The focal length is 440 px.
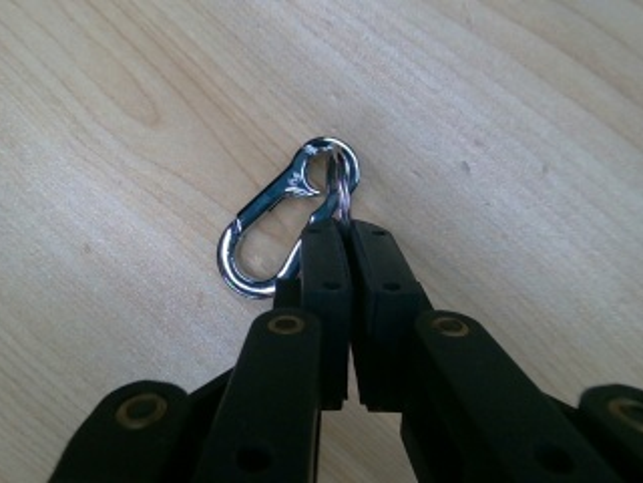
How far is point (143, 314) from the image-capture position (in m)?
0.12

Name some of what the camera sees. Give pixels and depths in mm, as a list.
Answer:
- silver carabiner (278, 222): 121 mm

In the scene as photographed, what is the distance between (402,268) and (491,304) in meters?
0.05

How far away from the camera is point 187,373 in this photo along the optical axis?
0.12m

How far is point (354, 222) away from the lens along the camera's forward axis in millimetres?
109

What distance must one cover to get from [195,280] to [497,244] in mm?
84

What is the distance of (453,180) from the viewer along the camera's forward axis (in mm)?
123

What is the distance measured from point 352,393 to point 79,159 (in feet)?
0.33

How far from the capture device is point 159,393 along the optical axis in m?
0.06

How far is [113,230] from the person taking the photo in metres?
0.12

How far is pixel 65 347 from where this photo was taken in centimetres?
11.9

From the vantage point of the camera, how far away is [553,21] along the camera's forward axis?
0.12m

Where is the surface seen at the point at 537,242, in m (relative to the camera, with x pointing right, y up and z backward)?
(0.060, 0.000, -0.123)

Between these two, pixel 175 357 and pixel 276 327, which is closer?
pixel 276 327

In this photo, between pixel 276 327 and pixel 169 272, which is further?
pixel 169 272

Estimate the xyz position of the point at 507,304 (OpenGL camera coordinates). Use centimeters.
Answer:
(5.2, -1.8, -12.3)

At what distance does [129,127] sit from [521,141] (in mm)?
109
